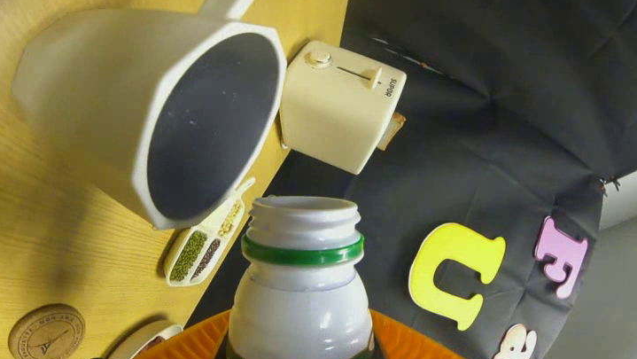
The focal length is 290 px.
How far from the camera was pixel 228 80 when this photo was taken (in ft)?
0.376

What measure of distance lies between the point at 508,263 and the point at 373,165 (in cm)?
54.5

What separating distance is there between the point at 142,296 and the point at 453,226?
72.8cm

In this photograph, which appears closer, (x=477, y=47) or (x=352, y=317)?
(x=352, y=317)

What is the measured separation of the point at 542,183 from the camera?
80.3 cm

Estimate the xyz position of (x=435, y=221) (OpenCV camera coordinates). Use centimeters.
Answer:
(31.0, 12.1, 71.7)

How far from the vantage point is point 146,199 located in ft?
0.242

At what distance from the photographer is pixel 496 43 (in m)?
0.650

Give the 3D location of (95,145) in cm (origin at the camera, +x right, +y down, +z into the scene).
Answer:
(-6.7, -1.3, 6.9)

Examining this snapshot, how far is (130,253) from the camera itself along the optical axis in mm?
239

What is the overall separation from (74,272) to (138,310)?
15.5 centimetres

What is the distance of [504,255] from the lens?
713 mm

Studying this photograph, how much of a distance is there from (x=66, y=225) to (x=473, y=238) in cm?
85.0

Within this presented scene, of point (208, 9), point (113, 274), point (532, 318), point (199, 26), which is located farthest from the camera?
point (532, 318)

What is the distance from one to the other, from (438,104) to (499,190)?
356mm

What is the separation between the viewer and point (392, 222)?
0.702m

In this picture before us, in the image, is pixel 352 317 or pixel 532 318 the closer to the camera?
pixel 352 317

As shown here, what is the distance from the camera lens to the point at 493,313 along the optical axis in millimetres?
659

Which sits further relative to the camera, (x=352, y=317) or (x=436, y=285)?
(x=436, y=285)

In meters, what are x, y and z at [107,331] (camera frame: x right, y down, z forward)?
(-0.233, 0.190, 0.214)

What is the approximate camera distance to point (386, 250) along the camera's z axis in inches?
26.76

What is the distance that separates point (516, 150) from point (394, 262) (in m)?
0.621

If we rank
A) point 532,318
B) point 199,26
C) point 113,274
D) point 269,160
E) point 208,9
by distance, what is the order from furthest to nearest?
1. point 532,318
2. point 269,160
3. point 113,274
4. point 208,9
5. point 199,26
